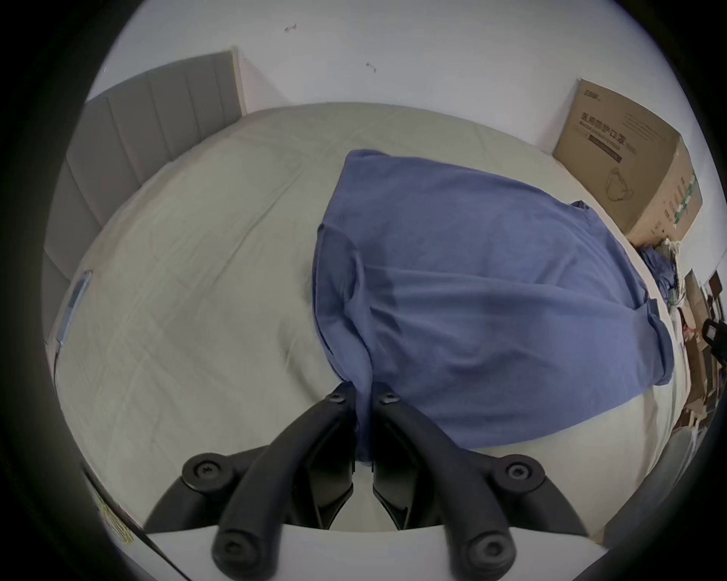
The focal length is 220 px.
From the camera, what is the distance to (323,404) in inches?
3.26

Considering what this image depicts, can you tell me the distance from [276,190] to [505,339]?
0.286 meters

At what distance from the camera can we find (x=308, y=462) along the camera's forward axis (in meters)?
0.051

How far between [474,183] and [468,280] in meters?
0.179

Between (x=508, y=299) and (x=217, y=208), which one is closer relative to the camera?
(x=508, y=299)

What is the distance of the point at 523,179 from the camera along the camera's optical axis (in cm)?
32.1

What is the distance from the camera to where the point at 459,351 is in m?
0.130

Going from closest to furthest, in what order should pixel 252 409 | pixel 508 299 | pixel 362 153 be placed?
pixel 252 409 < pixel 508 299 < pixel 362 153

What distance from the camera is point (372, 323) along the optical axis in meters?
0.140

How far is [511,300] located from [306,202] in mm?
221

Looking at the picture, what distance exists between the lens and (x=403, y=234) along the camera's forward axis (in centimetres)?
19.0

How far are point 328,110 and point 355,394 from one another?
79.1 centimetres

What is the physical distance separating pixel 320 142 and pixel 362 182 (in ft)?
0.626

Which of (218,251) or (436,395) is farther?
(218,251)

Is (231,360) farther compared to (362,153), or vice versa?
(362,153)

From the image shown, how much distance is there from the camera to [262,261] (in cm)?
17.1

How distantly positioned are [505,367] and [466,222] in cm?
15.1

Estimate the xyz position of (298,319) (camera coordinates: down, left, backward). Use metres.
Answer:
(0.020, 0.046, -0.144)

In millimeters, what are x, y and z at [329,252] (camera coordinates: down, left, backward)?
(-32, 29, -172)

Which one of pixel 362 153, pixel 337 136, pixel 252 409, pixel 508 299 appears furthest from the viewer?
pixel 337 136

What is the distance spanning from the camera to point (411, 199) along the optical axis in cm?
22.1

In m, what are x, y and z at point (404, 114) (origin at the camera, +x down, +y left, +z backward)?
(-0.574, -0.130, -0.533)

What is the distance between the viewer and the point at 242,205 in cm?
21.8
